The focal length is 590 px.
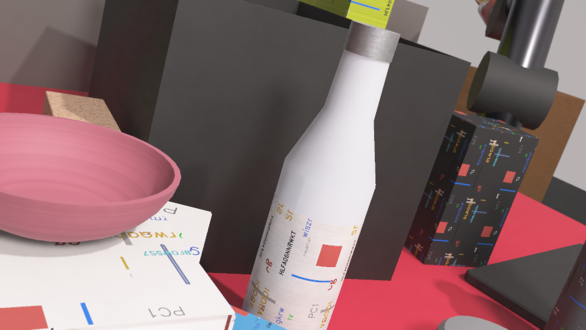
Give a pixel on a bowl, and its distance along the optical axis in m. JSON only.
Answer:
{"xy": [78, 176], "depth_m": 0.313}

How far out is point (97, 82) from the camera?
71.3 centimetres

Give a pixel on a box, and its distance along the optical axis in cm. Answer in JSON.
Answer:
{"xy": [469, 191], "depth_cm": 62.3}

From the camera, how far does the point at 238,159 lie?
464mm

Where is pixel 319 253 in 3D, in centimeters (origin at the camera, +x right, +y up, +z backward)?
(1.6, -5.4, -35.9)

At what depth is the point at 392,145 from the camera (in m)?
0.515

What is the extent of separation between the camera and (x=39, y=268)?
237mm

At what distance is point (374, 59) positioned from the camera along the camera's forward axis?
1.113 ft

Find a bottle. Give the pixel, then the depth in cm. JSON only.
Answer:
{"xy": [323, 193], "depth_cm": 34.8}

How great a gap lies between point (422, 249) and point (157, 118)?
345mm

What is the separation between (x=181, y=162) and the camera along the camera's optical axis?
44.6cm

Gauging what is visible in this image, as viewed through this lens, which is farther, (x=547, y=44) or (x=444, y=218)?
(x=547, y=44)

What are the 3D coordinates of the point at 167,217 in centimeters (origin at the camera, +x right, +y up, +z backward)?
(-7.9, -3.3, -37.2)

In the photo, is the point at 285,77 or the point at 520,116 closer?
the point at 285,77

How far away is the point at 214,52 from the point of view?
0.424 m

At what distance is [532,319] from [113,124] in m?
0.430

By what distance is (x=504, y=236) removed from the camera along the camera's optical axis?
0.814 m

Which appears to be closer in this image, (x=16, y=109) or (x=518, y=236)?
(x=16, y=109)

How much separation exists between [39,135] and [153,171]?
0.064 metres

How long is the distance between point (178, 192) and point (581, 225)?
0.784 m
